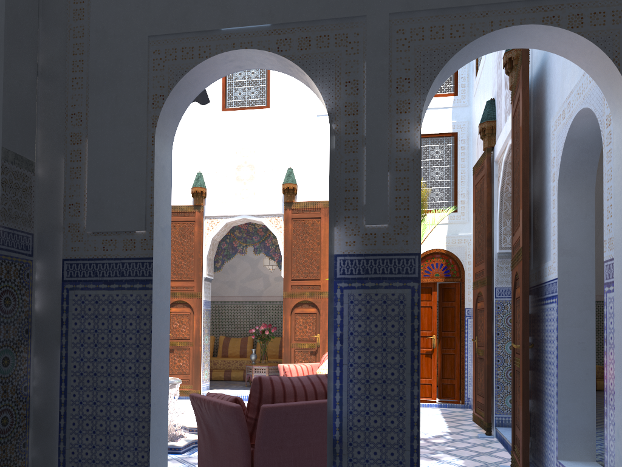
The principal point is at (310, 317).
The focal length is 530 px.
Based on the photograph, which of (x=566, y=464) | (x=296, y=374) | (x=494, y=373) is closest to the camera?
(x=566, y=464)

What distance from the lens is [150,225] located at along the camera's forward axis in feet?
6.92

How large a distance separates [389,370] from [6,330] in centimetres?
147

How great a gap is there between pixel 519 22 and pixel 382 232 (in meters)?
0.87

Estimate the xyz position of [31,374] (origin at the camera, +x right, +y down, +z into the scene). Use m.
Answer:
(-1.15, 0.23, 2.19)

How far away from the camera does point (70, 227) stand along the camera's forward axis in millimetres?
2172

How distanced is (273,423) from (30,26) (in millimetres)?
2011

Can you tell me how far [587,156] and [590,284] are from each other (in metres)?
0.64

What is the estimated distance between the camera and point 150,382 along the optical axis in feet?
6.87

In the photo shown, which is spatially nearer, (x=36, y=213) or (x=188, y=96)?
(x=188, y=96)

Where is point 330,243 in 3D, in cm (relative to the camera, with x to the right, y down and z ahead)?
(7, -26, 187)

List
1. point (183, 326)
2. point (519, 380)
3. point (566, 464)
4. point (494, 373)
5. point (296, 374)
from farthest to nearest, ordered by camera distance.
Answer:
1. point (183, 326)
2. point (296, 374)
3. point (494, 373)
4. point (519, 380)
5. point (566, 464)

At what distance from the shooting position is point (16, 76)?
2096mm

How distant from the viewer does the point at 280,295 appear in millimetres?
9133

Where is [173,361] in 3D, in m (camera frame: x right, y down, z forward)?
(-1.78, 0.57, 6.90)

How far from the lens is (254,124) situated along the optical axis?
6.88m

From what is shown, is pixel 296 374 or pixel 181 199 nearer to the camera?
pixel 296 374

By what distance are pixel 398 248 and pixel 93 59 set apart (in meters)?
1.46

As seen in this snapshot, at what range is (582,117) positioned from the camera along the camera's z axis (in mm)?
2476

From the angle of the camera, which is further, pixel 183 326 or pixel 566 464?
pixel 183 326

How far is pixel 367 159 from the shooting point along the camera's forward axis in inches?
77.2

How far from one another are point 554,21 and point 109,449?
7.50 feet

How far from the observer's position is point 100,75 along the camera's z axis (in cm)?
216
